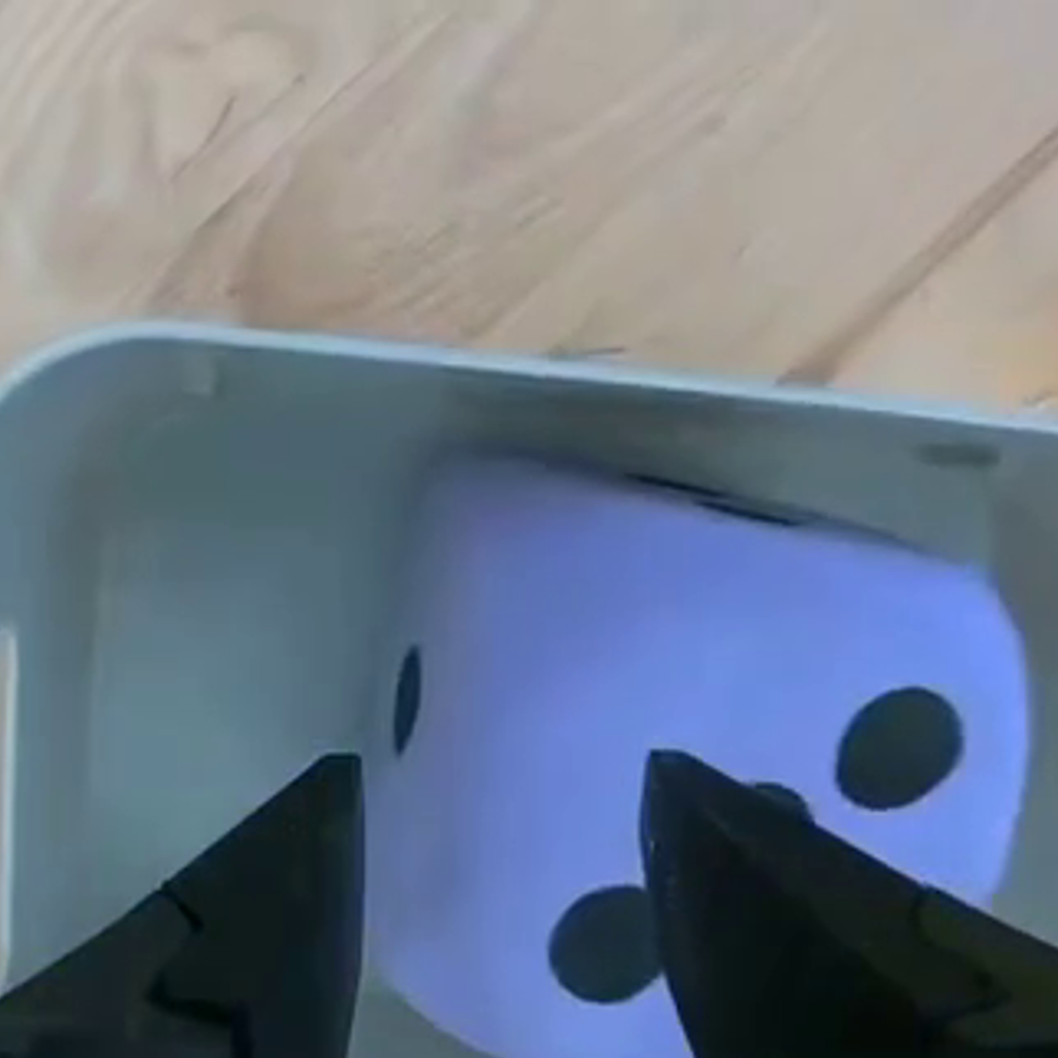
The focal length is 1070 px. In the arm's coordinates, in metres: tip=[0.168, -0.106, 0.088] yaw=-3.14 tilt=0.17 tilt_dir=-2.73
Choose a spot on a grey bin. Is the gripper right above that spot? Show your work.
Grey bin: pixel (93, 593)
Going straight down, the gripper lands at: (451, 708)
Error right in the image: about -0.052 m
Error up in the image: about -0.004 m
Image right, in the arm's axes = (cos(yaw), sin(yaw)) = (cos(-3.14), sin(-3.14)) = (-1.000, -0.002)
Image up, in the arm's axes = (-sin(yaw), cos(yaw)) = (0.002, -1.000)
Move = error right * image right + error up * image up = -0.052 * (-1.000, -0.002) + (-0.004) * (0.002, -1.000) = (0.052, 0.004) m
New position = tip + move = (0.168, -0.106) + (0.052, 0.004) = (0.220, -0.102) m
Distance to move = sqrt(0.052^2 + 0.004^2) = 0.052 m
Lined up (within 0.02 m)? 0.052 >= 0.02, so no
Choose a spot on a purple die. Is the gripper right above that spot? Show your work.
Purple die: pixel (678, 655)
Going straight down, the gripper lands at: (451, 708)
Error right in the image: about 0.025 m
Error up in the image: about 0.009 m
Image right, in the arm's axes = (cos(yaw), sin(yaw)) = (cos(-3.14), sin(-3.14)) = (-1.000, -0.002)
Image up, in the arm's axes = (-sin(yaw), cos(yaw)) = (0.002, -1.000)
Move = error right * image right + error up * image up = 0.025 * (-1.000, -0.002) + 0.009 * (0.002, -1.000) = (-0.025, -0.009) m
New position = tip + move = (0.168, -0.106) + (-0.025, -0.009) = (0.143, -0.115) m
Distance to move = sqrt((-0.025)^2 + (-0.009)^2) = 0.027 m
Lined up (within 0.02 m)? 0.027 >= 0.02, so no
